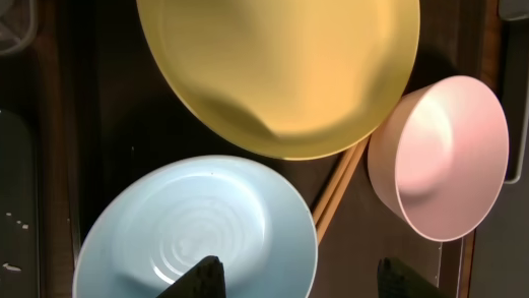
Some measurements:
Along the gripper's own up/down axis, how far is the yellow plate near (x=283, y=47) from the gripper's pointing line in mm? Just the number. Use signs: + is up.
Answer: 41
Compared with the jaws, is the light blue bowl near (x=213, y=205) on the left or the right?
Answer: left
Estimate the left/right move needed to align the gripper with the yellow plate. (Unit: mm) Just the number. Positive means right.
Answer: -10
how far in front of the tool tip is the yellow plate, along the approach
(Unit: mm) Just the number.
Answer: 152
How much reach is still needed along the approach axis to get level with the light blue bowl in mm? Just the number.
Answer: 99
